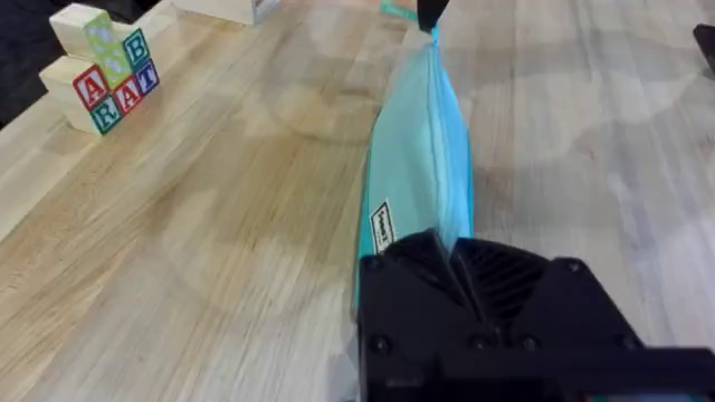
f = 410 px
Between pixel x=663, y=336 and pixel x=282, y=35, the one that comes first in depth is pixel x=663, y=336.
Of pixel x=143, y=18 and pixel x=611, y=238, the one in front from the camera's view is pixel x=611, y=238.
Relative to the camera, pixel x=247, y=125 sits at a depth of 0.386 m.
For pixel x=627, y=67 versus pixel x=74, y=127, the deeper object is pixel x=627, y=67.
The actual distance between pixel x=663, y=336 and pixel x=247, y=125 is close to 0.370 m.
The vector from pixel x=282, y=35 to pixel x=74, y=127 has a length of 0.246 m.
